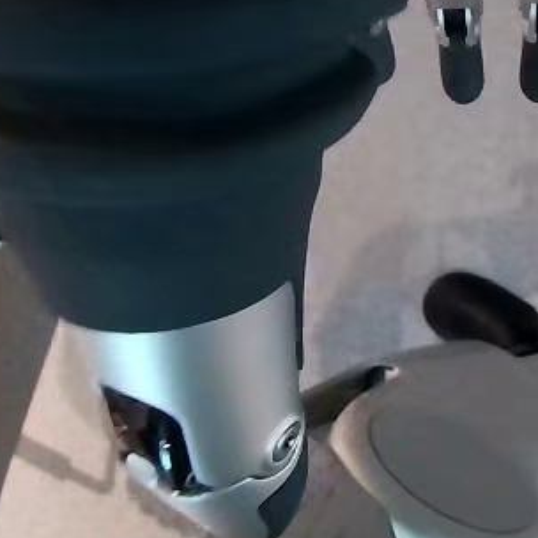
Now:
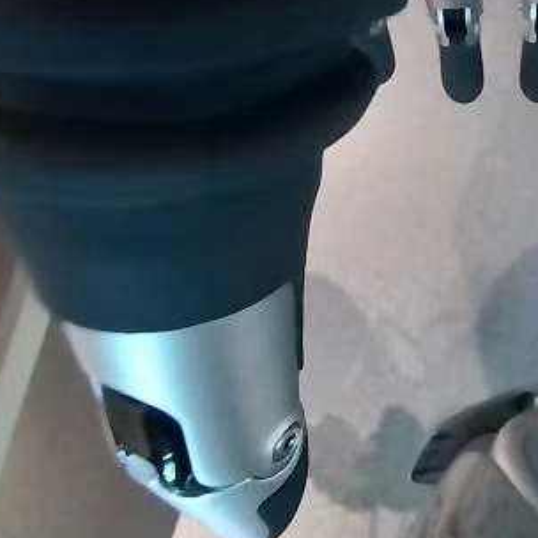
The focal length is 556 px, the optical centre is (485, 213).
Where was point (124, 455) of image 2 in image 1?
on the gripper
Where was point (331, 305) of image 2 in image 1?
hidden
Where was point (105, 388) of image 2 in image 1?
on the gripper
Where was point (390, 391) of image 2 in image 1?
hidden
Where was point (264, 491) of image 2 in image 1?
on the gripper
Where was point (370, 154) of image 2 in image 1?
hidden
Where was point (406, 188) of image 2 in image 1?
hidden
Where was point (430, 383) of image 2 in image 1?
hidden
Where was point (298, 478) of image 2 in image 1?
on the gripper
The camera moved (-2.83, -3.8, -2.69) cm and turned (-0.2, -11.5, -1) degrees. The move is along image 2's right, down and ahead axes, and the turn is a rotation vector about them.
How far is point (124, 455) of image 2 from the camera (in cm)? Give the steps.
Same point in image 1: it moves with the camera, so can't triangulate
Estimated depth ≈ 10.1 cm
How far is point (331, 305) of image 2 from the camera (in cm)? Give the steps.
Same point in image 1: hidden, so can't triangulate
Estimated depth ≈ 66.6 cm
